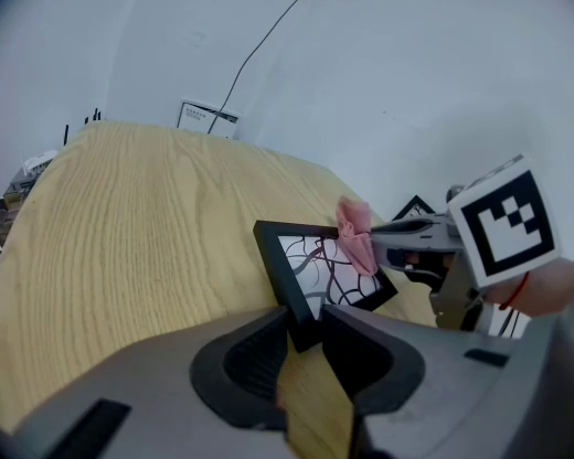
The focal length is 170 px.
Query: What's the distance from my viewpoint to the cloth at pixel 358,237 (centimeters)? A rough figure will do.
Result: 17cm.
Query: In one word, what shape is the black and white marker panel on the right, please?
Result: Square
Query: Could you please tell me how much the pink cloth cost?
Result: I'm sorry, but the photo can't show how much the pink cloth cost.
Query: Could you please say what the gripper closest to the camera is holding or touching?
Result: The corner of a black frame
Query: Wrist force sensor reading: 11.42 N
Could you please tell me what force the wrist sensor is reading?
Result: The wrist force sensor is reading 11.42 N.
